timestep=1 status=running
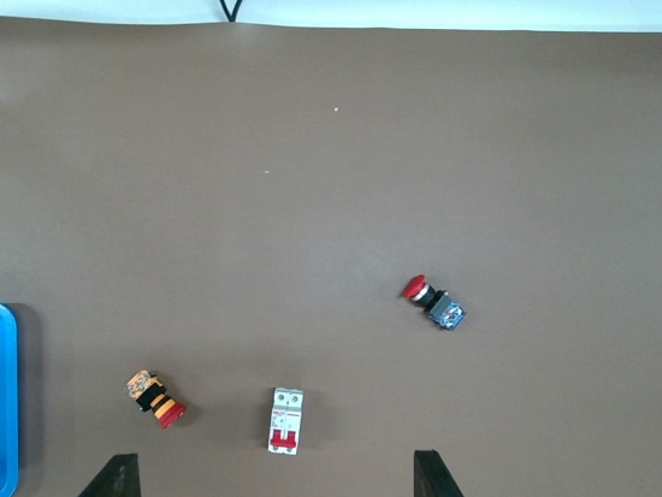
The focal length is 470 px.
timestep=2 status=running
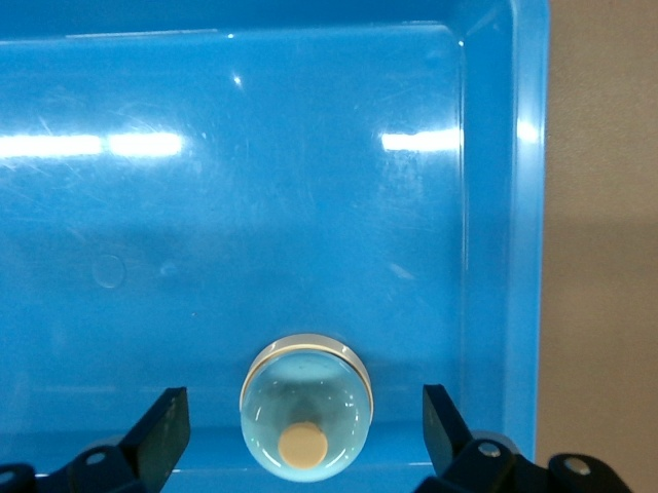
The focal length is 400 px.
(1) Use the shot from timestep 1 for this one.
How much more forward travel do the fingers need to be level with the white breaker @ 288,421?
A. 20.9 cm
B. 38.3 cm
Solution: B.
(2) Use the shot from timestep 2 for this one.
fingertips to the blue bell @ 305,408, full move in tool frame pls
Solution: Right by 0.0 cm / down by 0.8 cm / forward by 0.2 cm
